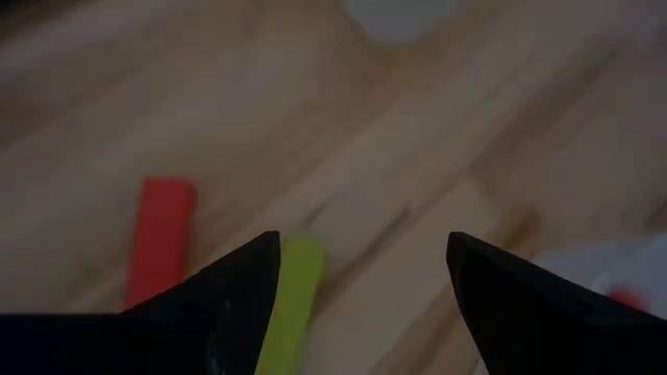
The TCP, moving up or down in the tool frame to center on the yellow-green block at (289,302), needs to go seven centimetres down.
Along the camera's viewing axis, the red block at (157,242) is eighteen centimetres out.
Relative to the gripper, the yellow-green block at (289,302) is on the left.
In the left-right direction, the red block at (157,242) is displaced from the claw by eleven centimetres left.
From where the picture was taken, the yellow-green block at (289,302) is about twenty centimetres away.
